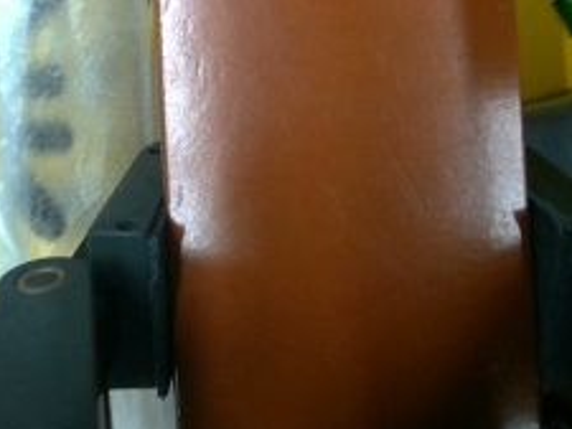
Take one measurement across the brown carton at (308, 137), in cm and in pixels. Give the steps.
Physical size ≈ 4.5 cm
Endpoints: (167, 146), (519, 125)
Apparent size = √((519 - 167)² + (146 - 125)²) = 353 px
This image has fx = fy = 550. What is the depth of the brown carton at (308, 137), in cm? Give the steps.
Depth = focal length · physical size / apparent size = 550 · 4.5 / 353 = 7.0 cm
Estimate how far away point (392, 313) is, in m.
0.069
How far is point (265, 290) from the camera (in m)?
0.069
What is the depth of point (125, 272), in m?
0.067
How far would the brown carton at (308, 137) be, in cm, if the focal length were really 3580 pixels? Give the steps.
Depth = focal length · physical size / apparent size = 3580 · 4.5 / 353 = 45.6 cm
